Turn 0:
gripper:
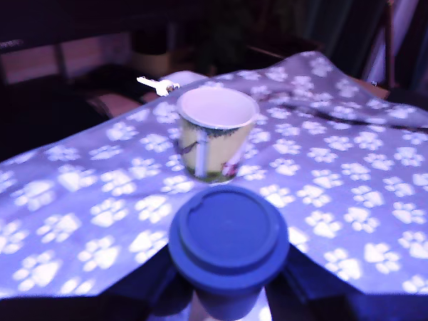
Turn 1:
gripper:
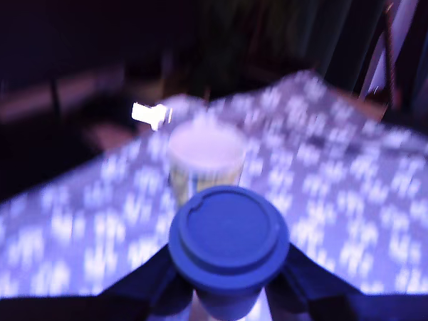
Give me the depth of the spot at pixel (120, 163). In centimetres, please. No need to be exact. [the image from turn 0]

36 centimeters

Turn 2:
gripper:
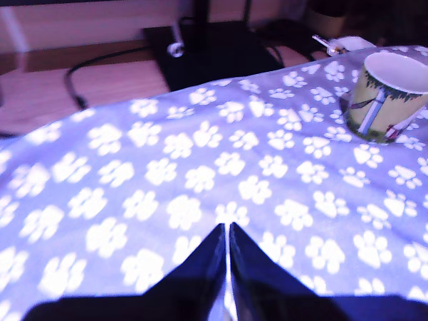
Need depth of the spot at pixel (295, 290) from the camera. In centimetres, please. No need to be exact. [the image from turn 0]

8 centimeters

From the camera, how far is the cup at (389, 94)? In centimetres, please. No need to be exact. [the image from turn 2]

34 centimeters

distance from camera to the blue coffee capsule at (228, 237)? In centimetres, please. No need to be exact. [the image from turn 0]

9 centimeters

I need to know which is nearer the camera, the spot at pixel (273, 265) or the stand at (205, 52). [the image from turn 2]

The spot at pixel (273, 265)

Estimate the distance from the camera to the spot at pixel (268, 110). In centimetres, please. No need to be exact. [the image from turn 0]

49 centimeters

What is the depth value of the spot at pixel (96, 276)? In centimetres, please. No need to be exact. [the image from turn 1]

30 centimeters

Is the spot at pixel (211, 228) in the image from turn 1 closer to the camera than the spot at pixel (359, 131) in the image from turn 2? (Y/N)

Y

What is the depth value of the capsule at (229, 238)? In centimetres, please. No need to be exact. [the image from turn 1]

9 centimeters

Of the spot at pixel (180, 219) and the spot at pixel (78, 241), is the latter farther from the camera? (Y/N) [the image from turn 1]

Y

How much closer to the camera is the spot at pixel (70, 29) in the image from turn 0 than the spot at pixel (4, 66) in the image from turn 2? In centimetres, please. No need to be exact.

8 centimeters

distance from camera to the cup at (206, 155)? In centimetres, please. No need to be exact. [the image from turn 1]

35 centimeters

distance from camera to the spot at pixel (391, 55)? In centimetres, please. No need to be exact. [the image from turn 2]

39 centimeters

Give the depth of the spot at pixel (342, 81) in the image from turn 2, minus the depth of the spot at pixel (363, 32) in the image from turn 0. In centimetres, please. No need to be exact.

-53 centimeters

